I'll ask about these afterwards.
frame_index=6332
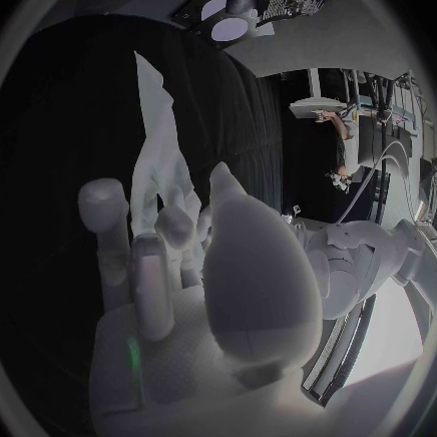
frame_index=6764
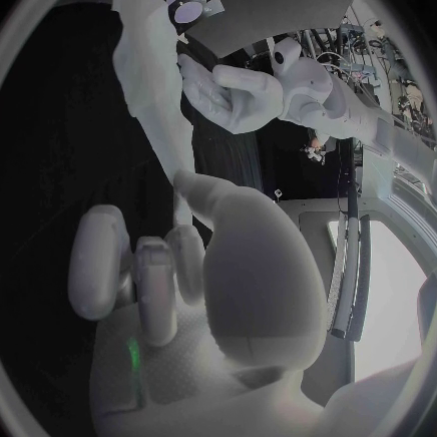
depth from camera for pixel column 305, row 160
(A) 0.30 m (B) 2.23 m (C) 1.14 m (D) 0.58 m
B
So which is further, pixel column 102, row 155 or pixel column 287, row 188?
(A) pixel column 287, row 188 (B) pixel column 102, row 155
A
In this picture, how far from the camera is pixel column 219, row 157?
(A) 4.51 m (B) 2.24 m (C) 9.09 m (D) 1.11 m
D
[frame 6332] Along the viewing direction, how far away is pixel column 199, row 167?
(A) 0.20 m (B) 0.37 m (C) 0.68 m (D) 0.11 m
C
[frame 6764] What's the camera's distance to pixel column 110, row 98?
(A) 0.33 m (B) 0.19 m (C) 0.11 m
A
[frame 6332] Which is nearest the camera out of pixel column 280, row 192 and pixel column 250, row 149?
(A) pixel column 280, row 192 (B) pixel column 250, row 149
B
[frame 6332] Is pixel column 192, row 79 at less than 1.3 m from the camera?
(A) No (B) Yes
B
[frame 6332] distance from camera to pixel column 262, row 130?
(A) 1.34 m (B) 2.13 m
A
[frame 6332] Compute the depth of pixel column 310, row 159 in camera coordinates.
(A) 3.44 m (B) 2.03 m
B
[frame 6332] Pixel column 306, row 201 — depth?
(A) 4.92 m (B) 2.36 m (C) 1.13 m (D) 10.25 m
B
